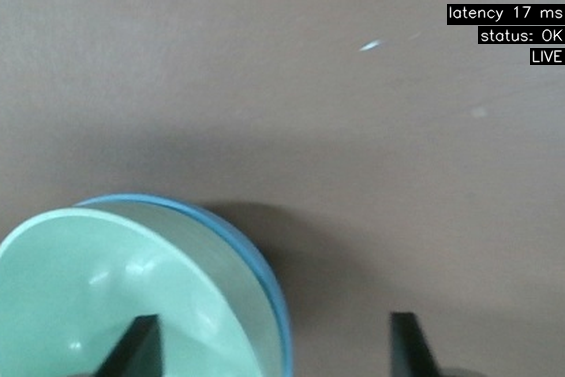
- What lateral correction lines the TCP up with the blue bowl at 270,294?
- 5 mm left.
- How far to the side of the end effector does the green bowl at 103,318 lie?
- 84 mm left, approximately.
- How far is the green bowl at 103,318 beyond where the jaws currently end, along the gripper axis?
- 76 mm forward.
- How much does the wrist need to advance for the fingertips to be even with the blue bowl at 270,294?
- Still 48 mm.
